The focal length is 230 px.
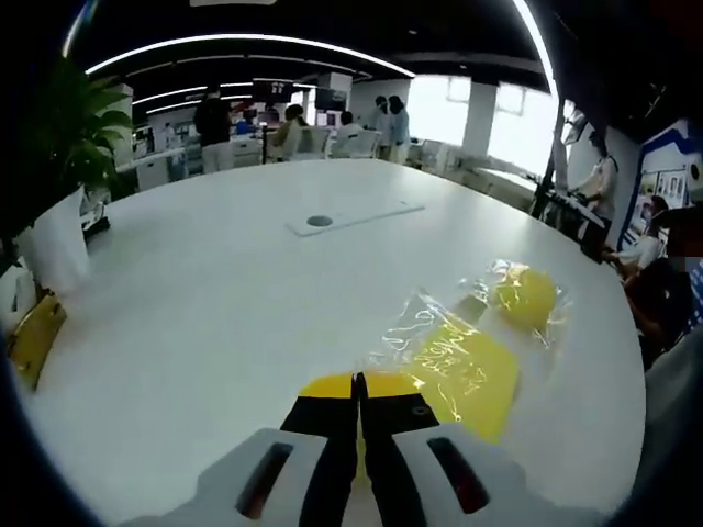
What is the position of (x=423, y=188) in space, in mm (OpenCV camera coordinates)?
(202, -226, 653)

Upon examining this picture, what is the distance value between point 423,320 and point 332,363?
0.311 feet

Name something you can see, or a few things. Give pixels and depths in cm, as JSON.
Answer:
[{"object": "white table", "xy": [219, 307], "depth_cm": 18.8}, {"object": "square block", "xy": [470, 372], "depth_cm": 11.2}, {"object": "round block", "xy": [525, 294], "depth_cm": 19.0}]

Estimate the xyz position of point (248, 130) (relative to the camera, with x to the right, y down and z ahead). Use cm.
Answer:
(-230.7, -287.8, 402.9)

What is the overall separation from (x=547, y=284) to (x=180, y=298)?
1.333ft

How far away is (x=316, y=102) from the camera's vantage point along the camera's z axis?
112.25 inches

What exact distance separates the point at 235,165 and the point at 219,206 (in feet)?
8.40

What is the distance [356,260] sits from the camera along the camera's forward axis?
279 millimetres

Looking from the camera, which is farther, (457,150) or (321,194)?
(457,150)

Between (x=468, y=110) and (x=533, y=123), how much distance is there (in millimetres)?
1510

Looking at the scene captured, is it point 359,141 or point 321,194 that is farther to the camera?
point 359,141

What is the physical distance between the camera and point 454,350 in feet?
0.42

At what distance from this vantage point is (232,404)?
0.12 meters

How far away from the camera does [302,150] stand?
220.5 cm

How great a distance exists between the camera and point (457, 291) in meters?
0.24

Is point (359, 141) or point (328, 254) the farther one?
point (359, 141)

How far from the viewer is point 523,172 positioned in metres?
3.44

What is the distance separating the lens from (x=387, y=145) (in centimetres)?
322.7
